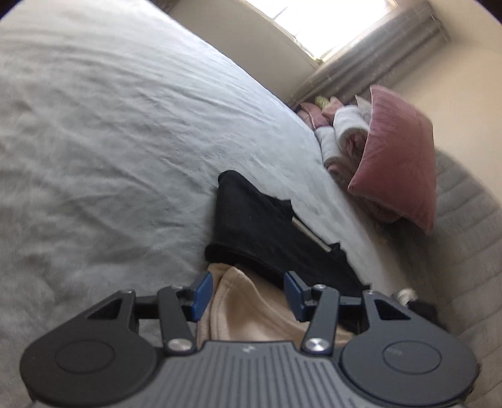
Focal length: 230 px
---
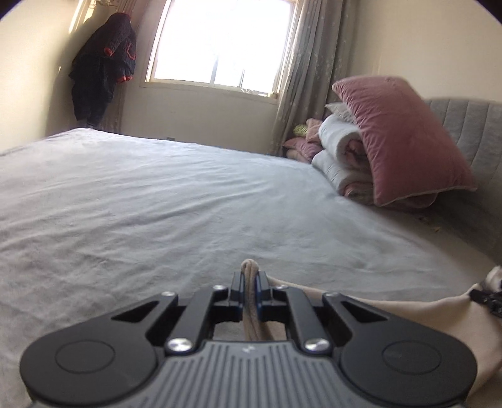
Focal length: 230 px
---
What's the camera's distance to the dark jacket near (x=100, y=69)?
55.2 inches
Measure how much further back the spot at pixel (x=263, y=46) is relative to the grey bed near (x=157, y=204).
60.0 inches
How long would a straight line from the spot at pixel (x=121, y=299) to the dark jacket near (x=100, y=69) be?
85.3 inches
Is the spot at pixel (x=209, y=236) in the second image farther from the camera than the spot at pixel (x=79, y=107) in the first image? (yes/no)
Yes
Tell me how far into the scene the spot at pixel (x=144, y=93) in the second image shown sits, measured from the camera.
75.7 inches
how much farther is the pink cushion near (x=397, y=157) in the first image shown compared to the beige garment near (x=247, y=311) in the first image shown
21.5 inches
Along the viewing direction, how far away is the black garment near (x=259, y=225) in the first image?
10.6 inches
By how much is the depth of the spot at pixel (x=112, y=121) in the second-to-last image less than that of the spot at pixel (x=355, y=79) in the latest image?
23.1 inches
